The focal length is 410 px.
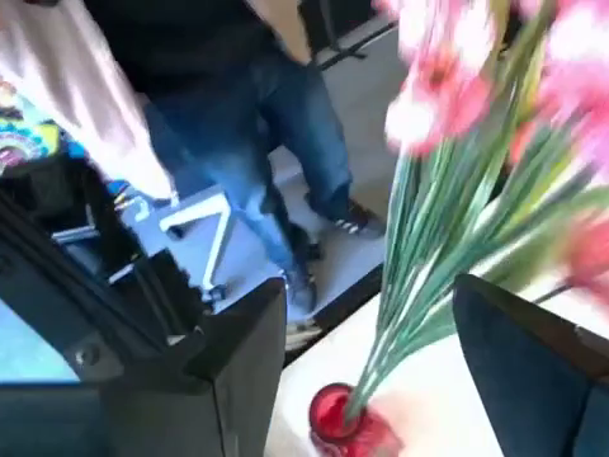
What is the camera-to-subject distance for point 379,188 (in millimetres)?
1591

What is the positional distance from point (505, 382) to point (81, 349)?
7.19 inches

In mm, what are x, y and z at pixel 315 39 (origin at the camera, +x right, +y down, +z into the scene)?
(62, -1026, 2225)

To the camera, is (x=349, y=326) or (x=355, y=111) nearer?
(x=349, y=326)

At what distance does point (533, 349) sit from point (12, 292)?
0.191 meters

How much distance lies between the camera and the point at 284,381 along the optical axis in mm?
398

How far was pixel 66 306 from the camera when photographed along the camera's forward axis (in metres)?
0.187

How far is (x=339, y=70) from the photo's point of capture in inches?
86.06

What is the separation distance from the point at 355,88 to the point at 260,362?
2120 millimetres

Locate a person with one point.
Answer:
(250, 88)

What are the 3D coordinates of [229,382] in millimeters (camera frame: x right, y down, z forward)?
(-11, 23, 62)

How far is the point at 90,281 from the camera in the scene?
0.681ft

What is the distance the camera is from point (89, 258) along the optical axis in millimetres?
468

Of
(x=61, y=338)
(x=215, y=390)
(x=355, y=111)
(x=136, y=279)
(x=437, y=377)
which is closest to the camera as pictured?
(x=215, y=390)

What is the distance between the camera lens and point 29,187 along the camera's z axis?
41.3cm

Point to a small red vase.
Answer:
(347,419)

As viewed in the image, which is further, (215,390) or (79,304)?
(79,304)

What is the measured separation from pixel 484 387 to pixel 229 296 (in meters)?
1.419

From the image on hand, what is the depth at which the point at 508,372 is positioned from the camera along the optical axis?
77mm

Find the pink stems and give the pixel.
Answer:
(410, 286)
